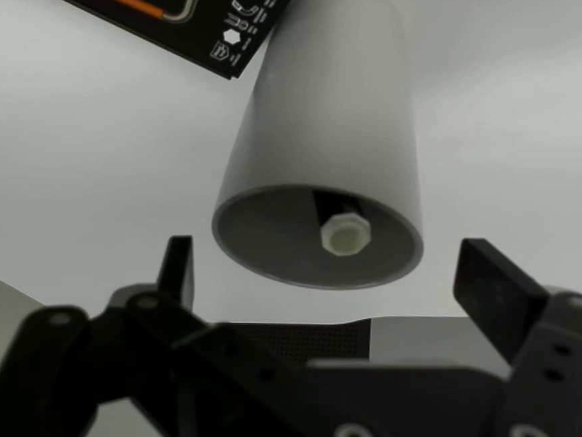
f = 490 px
How long is the black marker at (x=345, y=230) in reality?
a) 1 centimeter
b) 2 centimeters

b

I'm trying to figure out if the mug at (x=340, y=101) or the black marker at (x=345, y=230) is closer to the camera. Which?
a) the black marker
b) the mug

a

Is the width of the black marker at (x=345, y=230) above 3.1 centimeters?
a) No
b) Yes

a

